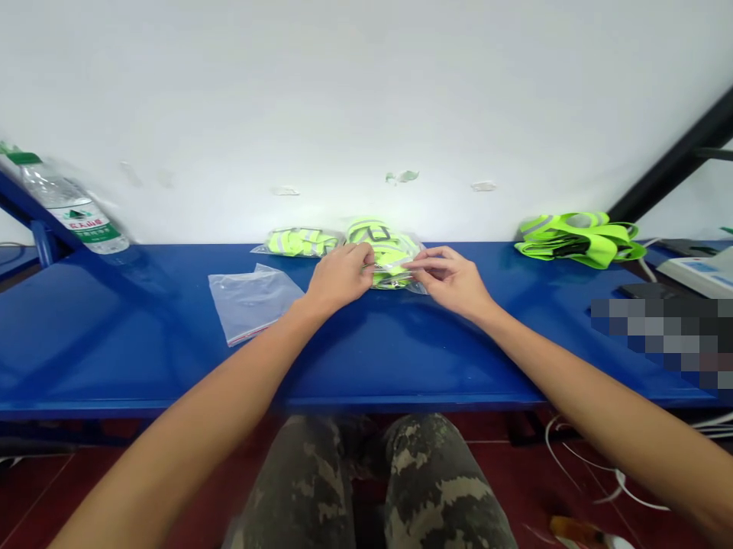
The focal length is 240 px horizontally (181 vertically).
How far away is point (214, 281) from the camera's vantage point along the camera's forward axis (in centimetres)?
38.1

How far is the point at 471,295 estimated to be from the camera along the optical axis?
0.948 feet

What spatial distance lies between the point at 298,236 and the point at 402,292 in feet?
0.78

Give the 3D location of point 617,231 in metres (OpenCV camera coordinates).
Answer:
(0.450, -0.102, 0.471)

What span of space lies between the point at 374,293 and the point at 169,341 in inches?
22.23

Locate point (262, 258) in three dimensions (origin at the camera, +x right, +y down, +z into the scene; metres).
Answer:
(-0.231, -0.047, 0.510)

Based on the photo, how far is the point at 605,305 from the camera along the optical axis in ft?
1.22

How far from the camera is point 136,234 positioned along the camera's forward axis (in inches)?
19.86

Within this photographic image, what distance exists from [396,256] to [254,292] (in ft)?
0.79

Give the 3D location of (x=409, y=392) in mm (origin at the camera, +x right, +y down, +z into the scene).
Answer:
(49, 189, 293)

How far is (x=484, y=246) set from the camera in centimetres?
61.5

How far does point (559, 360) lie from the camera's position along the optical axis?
0.813 ft

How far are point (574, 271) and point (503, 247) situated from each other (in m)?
0.15

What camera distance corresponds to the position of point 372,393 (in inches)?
11.25

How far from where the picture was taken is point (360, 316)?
0.38 metres

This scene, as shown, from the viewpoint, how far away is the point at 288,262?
48.8 centimetres

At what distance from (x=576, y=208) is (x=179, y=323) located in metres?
0.97

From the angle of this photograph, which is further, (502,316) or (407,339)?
(407,339)

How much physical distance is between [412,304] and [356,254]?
6.16 inches
